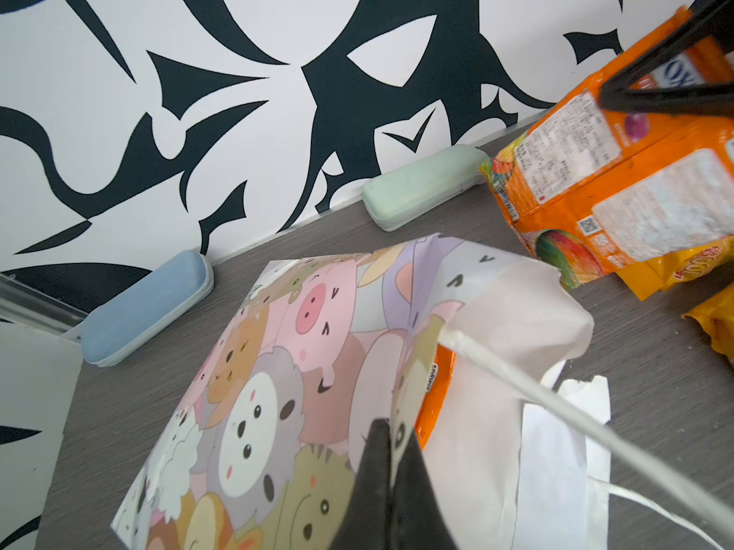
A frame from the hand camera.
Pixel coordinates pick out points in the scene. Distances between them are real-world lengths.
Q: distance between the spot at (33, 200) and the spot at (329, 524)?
506 mm
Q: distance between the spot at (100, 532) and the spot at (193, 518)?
284 mm
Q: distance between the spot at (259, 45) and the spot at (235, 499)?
387 mm
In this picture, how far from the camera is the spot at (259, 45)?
338 mm
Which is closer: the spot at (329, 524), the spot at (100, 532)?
the spot at (329, 524)
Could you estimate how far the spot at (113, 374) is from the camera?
436 mm
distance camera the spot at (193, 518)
163 mm
